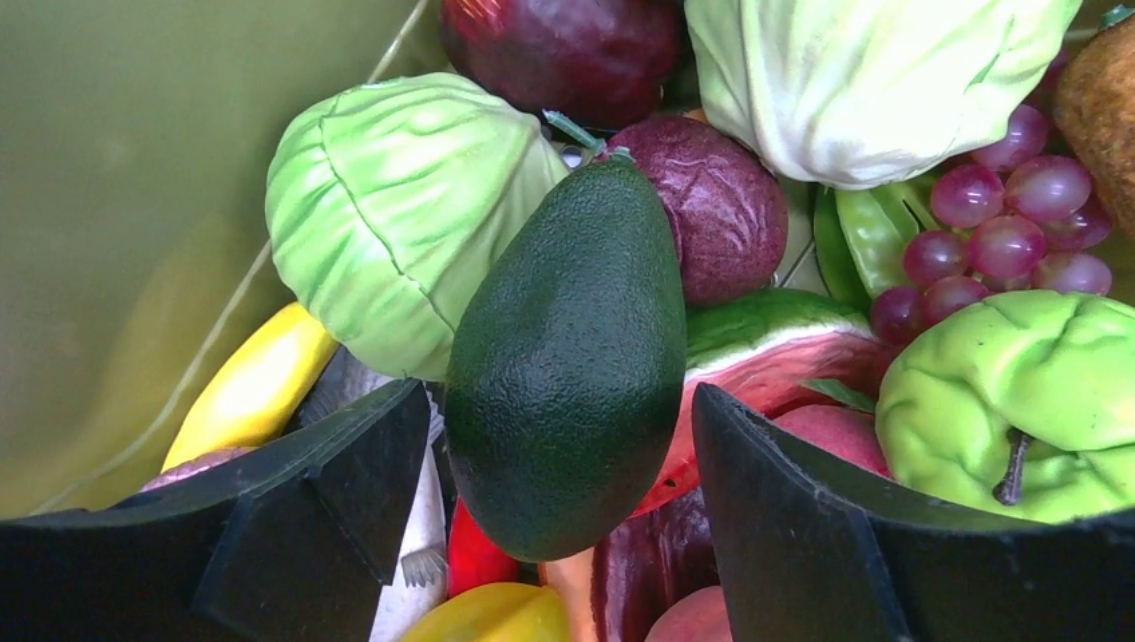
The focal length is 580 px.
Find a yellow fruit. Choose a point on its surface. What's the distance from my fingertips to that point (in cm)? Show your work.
Where the fingertips would meet: pixel (556, 392), depth ≈ 14.9 cm
Yellow fruit: pixel (506, 611), depth ≈ 18.6 cm
Forward = object depth − fingertip depth = 18.6 − 14.9 = 3.7 cm
Right of the fingertips ≈ -1.7 cm
Down from the fingertips ≈ 7.5 cm
Total distance = √(forward² + right² + down²) = √(3.7² + (-1.7)² + 7.5²) = 8.5 cm
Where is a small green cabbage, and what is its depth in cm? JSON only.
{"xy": [861, 87], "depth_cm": 13.1}
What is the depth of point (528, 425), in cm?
12.6
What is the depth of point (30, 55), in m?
0.11
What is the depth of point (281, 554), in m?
0.08
